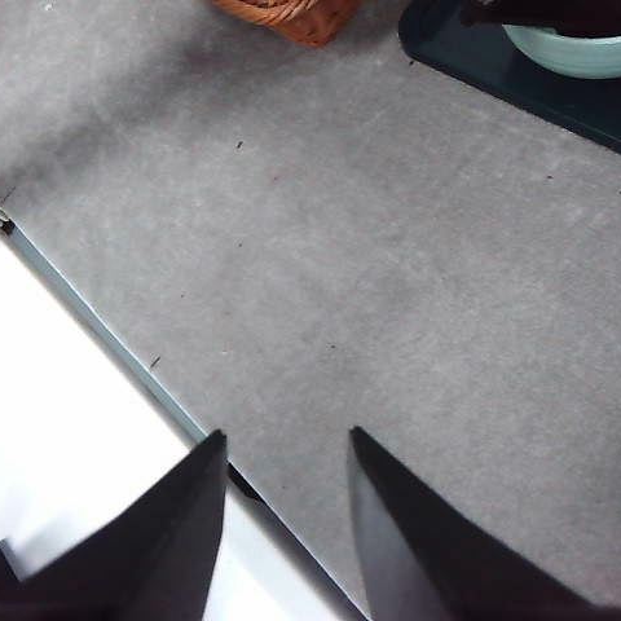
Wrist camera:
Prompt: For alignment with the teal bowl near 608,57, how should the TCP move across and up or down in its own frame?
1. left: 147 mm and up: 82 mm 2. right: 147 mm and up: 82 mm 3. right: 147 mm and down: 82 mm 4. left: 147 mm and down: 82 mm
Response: 2

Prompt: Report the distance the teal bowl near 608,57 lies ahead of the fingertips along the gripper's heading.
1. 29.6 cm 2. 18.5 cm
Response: 2

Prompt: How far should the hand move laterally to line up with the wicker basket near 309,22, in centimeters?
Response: Right: 1.6 cm.

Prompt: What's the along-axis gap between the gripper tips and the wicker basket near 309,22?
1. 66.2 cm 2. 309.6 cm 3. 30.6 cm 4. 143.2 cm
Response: 3

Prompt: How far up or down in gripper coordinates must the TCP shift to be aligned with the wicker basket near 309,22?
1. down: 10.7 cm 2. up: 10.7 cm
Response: 2

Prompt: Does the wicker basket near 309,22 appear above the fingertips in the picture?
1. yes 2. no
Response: 1

